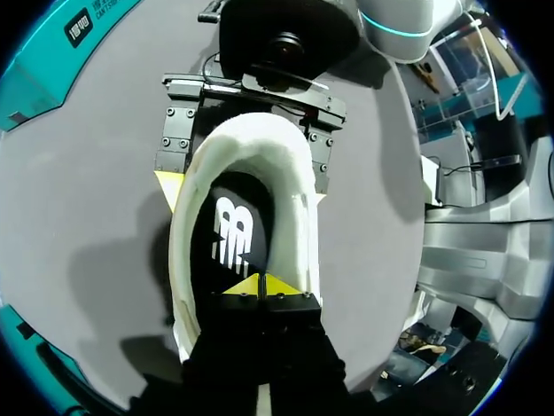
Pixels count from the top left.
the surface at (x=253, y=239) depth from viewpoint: 5.4 inches
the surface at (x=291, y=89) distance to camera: 4.1 inches
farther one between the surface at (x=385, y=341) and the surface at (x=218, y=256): the surface at (x=385, y=341)
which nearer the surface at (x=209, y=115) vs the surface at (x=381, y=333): the surface at (x=209, y=115)
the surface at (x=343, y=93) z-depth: 8.7 inches
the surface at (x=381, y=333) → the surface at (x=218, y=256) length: 12.6 inches
